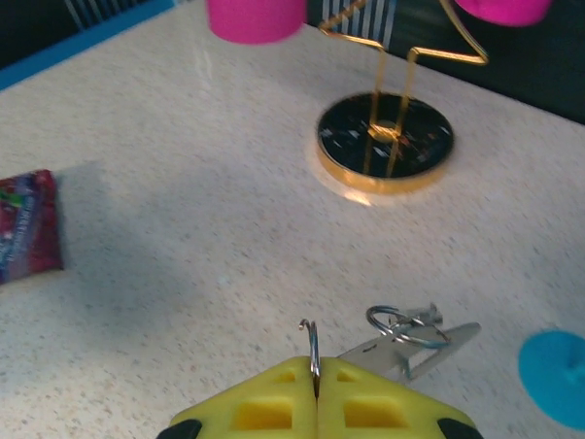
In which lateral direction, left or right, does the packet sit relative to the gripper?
left
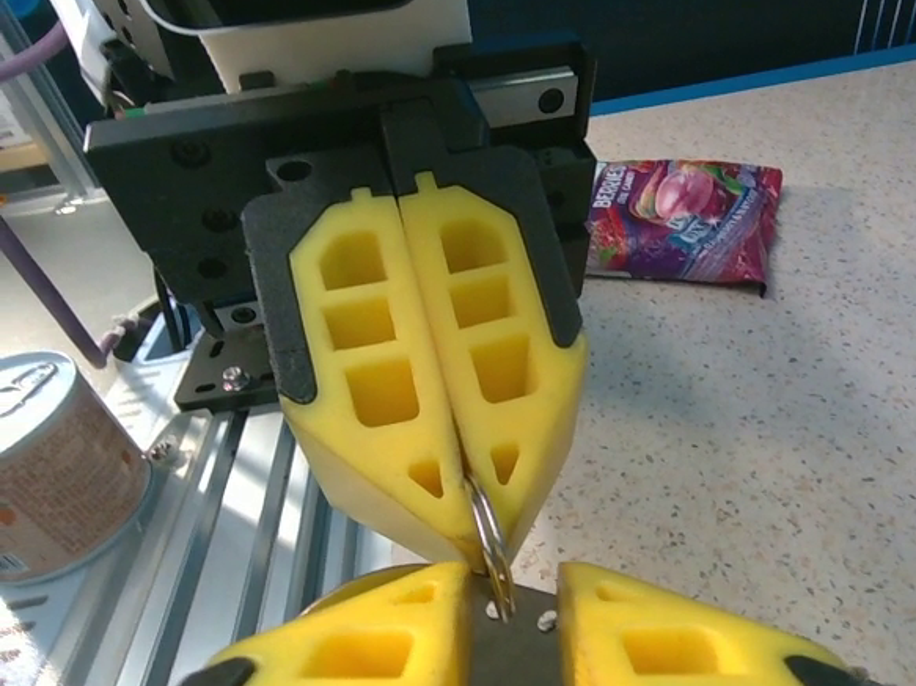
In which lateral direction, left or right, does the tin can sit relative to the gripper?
left
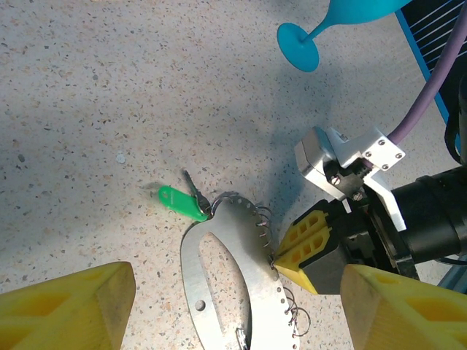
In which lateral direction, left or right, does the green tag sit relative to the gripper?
left
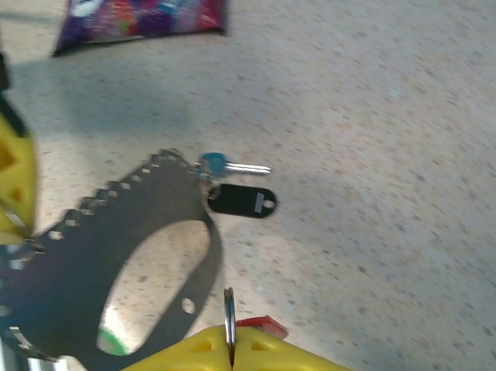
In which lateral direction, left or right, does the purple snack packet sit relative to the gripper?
left
